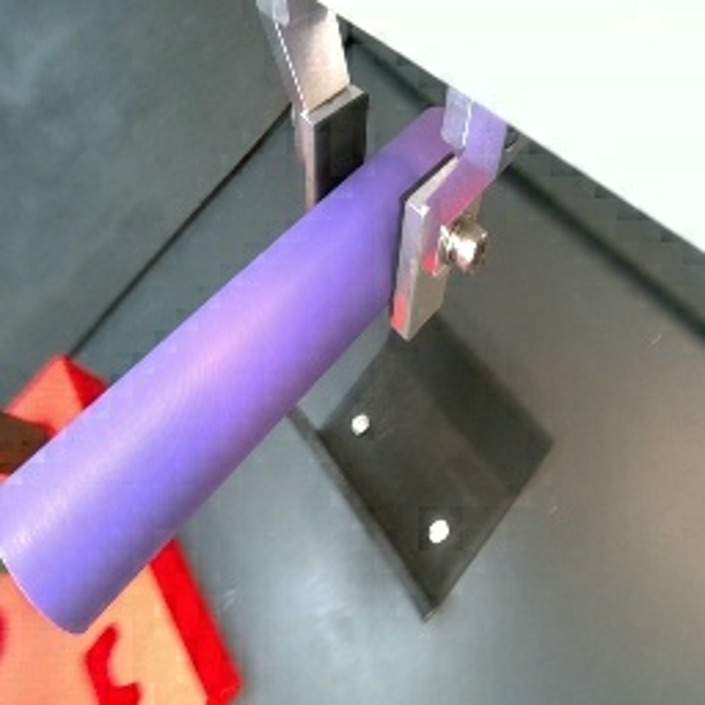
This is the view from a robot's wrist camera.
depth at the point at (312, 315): 12.8 cm
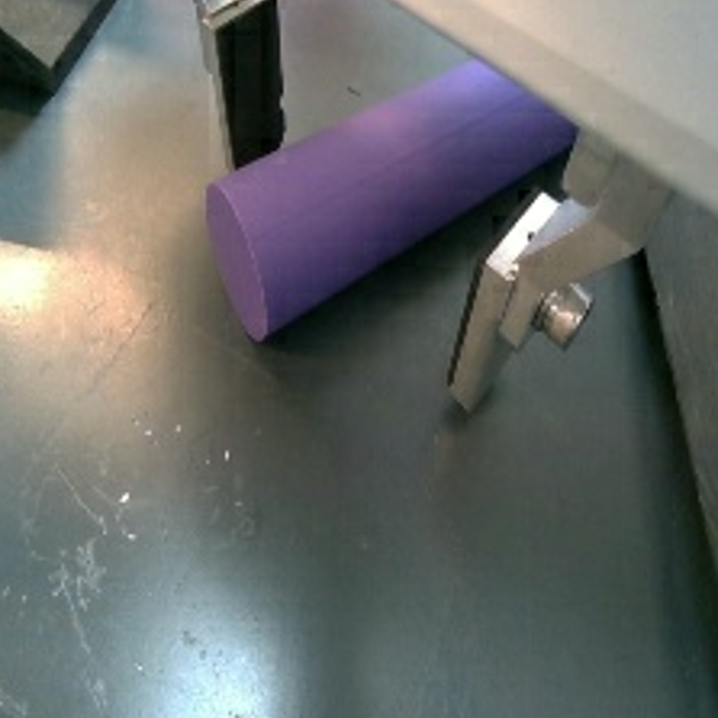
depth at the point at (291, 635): 10.5 cm
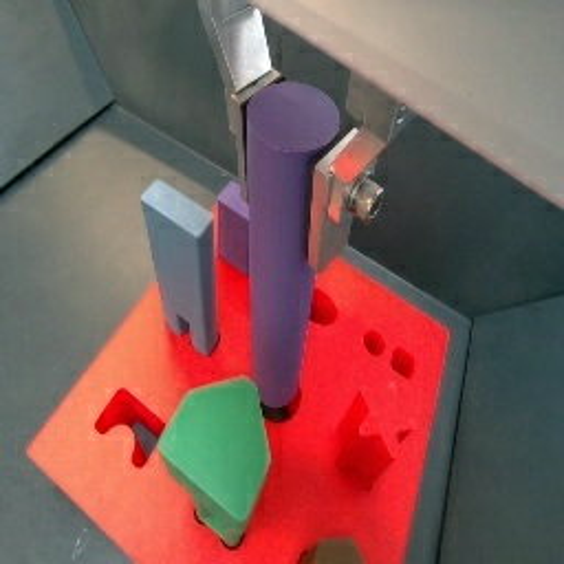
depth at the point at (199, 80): 39.8 cm
